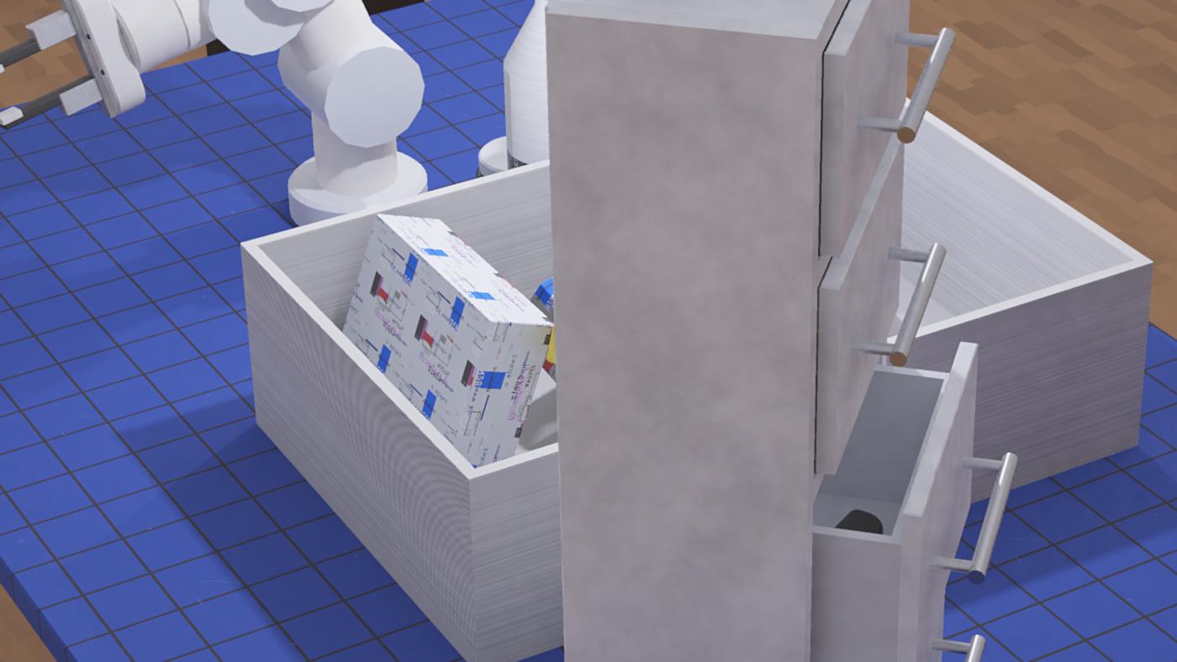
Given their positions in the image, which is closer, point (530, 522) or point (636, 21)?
point (636, 21)

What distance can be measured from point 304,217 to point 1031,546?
797mm

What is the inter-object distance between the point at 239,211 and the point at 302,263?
397 millimetres

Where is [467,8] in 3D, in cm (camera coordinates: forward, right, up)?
(322.2, -12.8, 34.1)

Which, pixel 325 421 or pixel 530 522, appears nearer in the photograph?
pixel 530 522

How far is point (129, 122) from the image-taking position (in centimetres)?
300.7

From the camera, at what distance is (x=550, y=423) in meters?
2.504

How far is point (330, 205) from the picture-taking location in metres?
2.773

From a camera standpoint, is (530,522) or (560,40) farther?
(530,522)

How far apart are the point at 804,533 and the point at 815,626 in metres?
0.093

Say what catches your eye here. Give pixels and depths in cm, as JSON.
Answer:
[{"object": "box", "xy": [449, 334], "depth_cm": 234.9}]

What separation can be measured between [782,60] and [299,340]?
0.772 m

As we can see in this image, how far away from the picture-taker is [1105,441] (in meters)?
2.442

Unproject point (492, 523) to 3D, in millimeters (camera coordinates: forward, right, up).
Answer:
(2160, -68, -137)

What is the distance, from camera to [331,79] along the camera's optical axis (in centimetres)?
269.9

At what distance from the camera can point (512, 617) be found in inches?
86.95

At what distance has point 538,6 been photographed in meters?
2.530

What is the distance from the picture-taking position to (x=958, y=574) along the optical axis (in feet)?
7.589
